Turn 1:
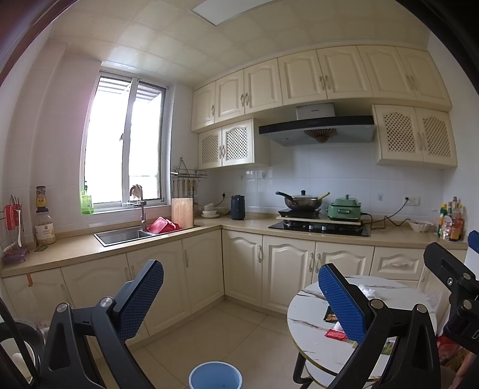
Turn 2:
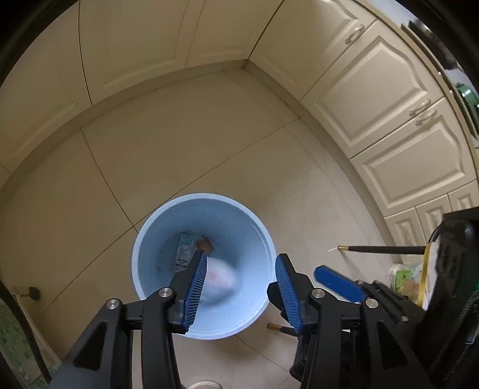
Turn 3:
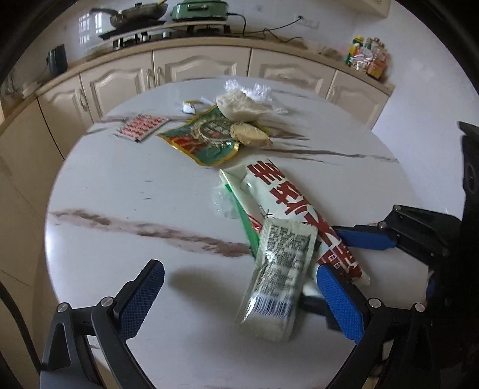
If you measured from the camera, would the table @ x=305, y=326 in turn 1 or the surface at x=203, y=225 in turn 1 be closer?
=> The table @ x=305, y=326 in turn 1
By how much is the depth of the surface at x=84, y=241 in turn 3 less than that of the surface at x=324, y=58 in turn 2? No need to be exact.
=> 0.4m
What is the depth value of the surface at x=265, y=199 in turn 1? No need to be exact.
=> 2.1m
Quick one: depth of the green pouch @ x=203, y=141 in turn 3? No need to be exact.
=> 0.2m
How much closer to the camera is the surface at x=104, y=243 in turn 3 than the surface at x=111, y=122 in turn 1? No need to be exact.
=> 1.2m
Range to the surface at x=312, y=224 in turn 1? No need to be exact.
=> 1.4m
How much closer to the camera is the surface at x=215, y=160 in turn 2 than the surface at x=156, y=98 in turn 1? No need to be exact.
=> 1.2m
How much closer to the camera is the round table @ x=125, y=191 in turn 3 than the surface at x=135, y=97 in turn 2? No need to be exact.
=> 0.4m
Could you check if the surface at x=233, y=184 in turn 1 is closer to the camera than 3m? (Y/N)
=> Y
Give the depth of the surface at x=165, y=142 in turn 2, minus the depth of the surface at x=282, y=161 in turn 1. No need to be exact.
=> -1.4m
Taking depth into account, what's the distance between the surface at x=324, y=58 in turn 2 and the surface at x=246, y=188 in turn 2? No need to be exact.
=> 0.6m
